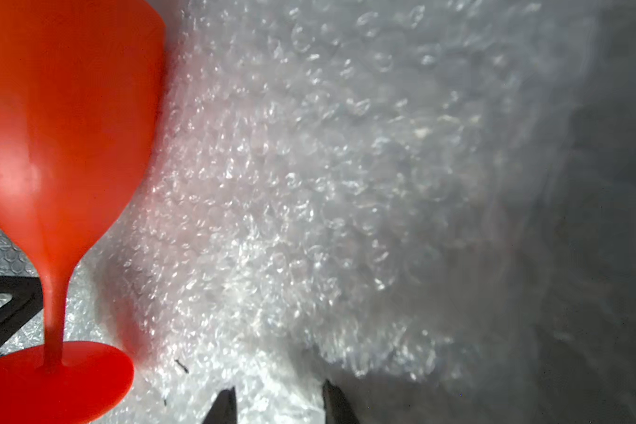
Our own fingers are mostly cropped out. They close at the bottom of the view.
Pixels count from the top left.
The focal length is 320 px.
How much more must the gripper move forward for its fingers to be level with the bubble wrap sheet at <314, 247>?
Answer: 2.5 centimeters
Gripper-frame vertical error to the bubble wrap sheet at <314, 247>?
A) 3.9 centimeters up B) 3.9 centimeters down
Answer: A) 3.9 centimeters up
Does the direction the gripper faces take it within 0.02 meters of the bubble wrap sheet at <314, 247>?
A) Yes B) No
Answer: B) No
